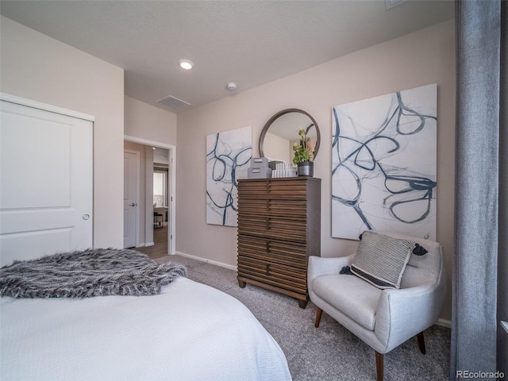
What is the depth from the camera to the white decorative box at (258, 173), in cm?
262.9
